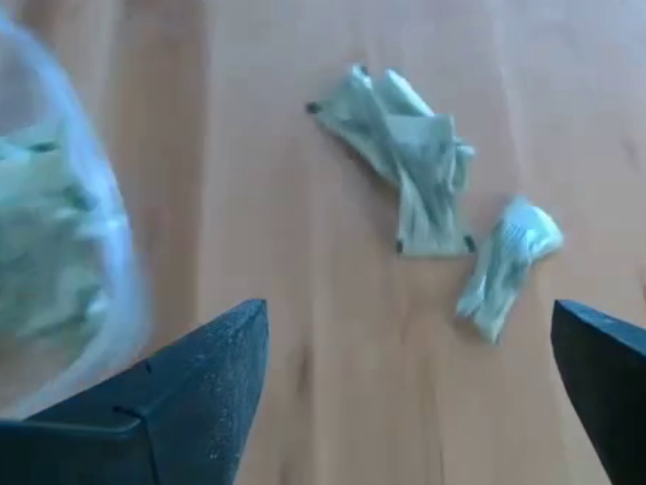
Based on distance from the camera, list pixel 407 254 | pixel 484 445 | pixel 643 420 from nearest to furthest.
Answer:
1. pixel 643 420
2. pixel 484 445
3. pixel 407 254

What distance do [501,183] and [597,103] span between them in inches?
2.70

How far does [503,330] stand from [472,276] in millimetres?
24

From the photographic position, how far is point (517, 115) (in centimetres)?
21.0

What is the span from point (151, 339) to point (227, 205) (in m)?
0.059

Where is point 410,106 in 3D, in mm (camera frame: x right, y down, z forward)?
(38, -59, 201)

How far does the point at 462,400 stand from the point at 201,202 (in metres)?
0.128

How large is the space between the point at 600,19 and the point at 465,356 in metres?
0.191

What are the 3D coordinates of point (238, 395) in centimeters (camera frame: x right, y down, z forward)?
(-1.6, 2.9, 9.0)

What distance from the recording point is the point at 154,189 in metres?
0.199

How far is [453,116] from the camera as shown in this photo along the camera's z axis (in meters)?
0.210

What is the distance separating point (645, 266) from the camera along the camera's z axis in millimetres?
186

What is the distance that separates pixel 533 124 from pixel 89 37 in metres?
0.209

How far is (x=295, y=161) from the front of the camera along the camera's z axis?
203 mm

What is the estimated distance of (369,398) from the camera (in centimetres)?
17.1

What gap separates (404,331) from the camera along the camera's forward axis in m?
0.179

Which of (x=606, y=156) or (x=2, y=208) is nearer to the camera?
(x=2, y=208)

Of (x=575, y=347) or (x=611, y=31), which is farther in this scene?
(x=611, y=31)

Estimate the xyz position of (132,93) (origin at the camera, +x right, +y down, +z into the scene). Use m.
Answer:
(-0.083, -0.066, 0.215)

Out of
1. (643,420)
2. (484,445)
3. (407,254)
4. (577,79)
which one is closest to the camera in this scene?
(643,420)

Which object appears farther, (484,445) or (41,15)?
(41,15)

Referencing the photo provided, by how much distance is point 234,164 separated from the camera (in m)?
0.203

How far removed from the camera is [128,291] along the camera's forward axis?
7.26 inches
